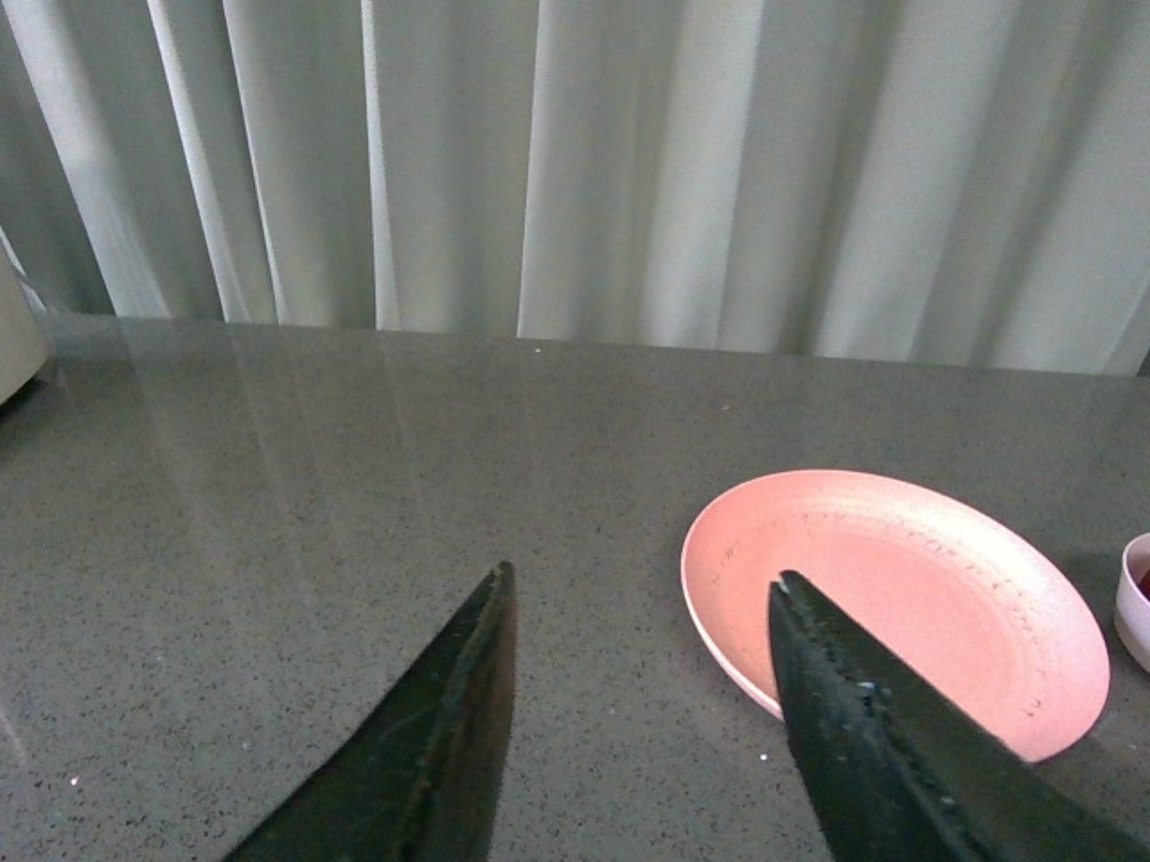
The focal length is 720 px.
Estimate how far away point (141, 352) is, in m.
0.728
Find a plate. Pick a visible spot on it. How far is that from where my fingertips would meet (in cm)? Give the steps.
Where the fingertips would meet: at (637, 592), depth ~ 10.2 cm
Plate: at (931, 575), depth ~ 44.2 cm
Forward = object depth - fingertip depth = 44.2 - 10.2 = 34.0 cm
Right of the fingertips ~ 21.3 cm
Down from the fingertips ~ 6.2 cm
Total distance = sqrt(forward**2 + right**2 + down**2) = sqrt(34.0**2 + 21.3**2 + 6.2**2) = 40.6 cm
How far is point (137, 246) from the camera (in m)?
0.736
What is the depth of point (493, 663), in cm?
8.1
